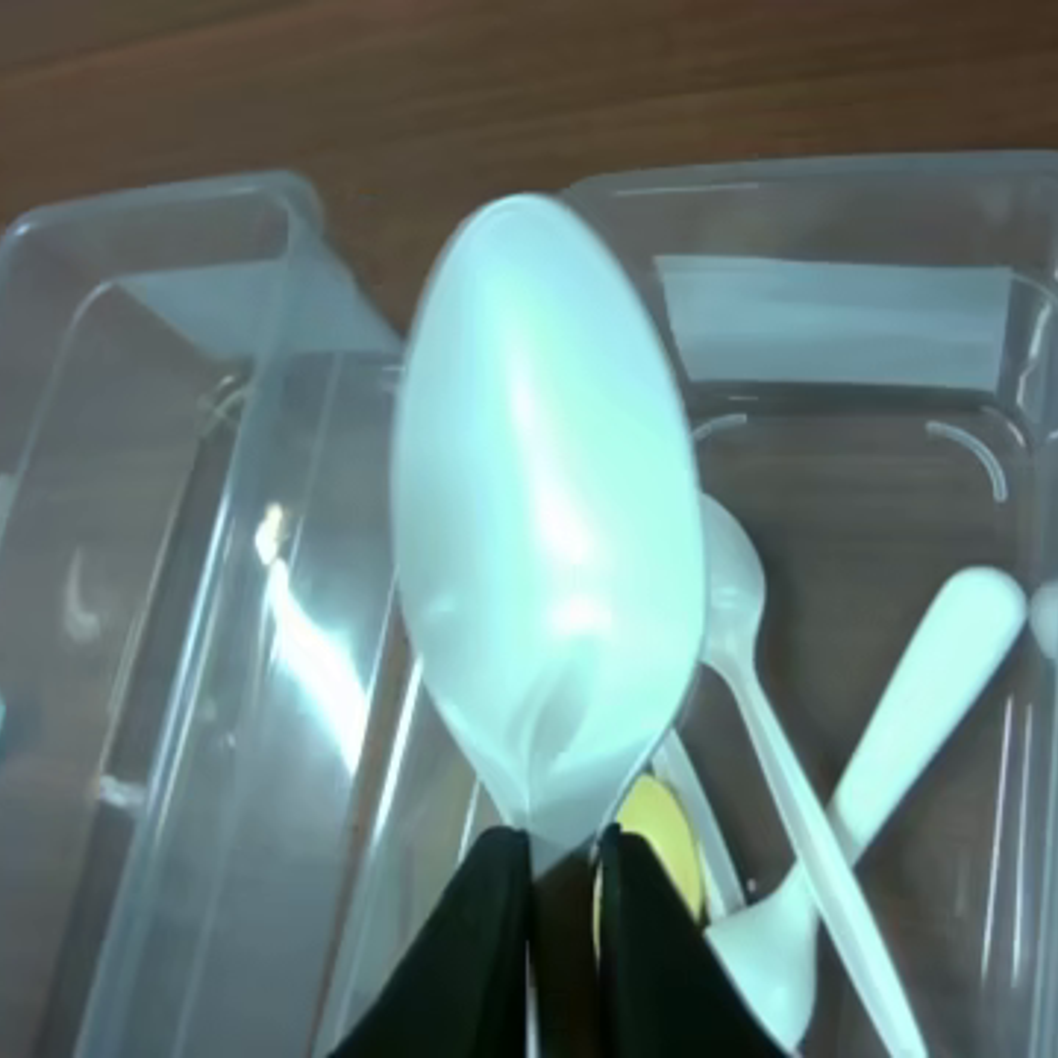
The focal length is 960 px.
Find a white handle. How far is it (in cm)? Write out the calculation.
Pixel: (977, 612)
Edge pixels: (841, 842), (1001, 574)
Apparent span = sqrt((1001 - 841)^2 + (842 - 574)^2) = 312 px
Real span: about 8.3 cm
Distance from the camera = focal length * real span / apparent span = 960 * 8.3 / 312 = 25.5 cm
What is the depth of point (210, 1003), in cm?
30.5
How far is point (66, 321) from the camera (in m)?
0.336
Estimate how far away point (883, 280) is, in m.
0.236
